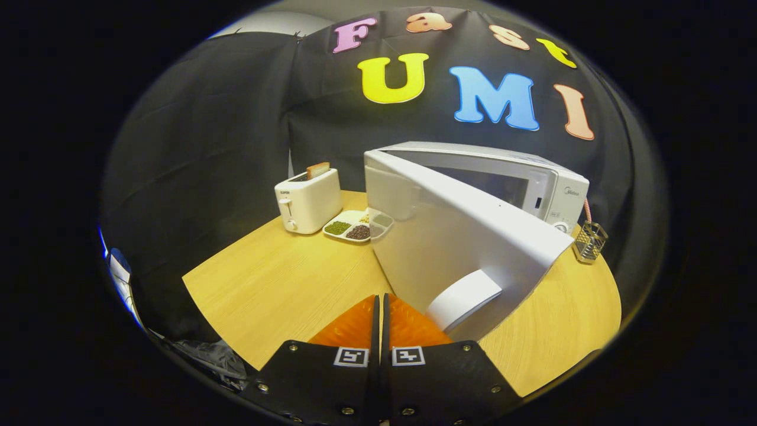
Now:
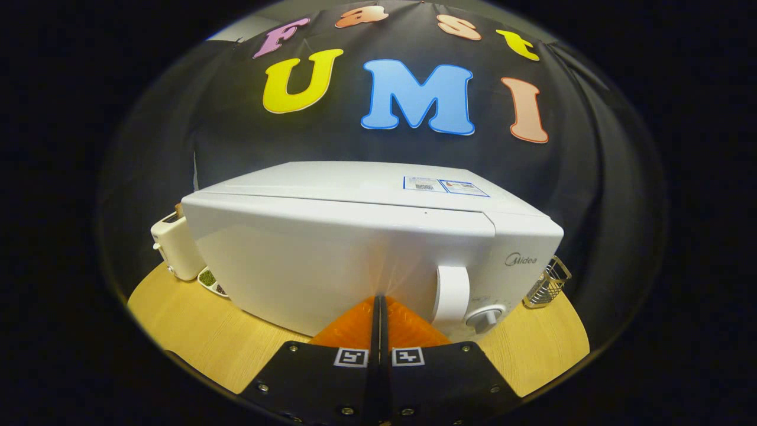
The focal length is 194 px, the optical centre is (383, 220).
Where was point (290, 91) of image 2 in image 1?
[389, 86]
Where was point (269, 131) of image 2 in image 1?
[370, 116]
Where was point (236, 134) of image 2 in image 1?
[337, 117]
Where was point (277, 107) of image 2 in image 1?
[379, 98]
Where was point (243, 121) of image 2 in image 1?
[343, 107]
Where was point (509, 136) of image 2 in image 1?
[565, 133]
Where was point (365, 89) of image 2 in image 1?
[453, 90]
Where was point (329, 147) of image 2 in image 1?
[430, 134]
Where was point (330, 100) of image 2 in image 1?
[424, 96]
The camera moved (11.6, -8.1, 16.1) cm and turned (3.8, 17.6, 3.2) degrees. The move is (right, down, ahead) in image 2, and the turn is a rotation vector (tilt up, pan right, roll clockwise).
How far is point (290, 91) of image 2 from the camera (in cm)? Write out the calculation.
In image 1: (389, 86)
Lens distortion: too large to triangulate
Depth by eye ≈ 46.1 cm
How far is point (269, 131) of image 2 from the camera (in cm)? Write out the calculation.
In image 1: (370, 116)
Lens distortion: too large to triangulate
Depth by eye ≈ 51.9 cm
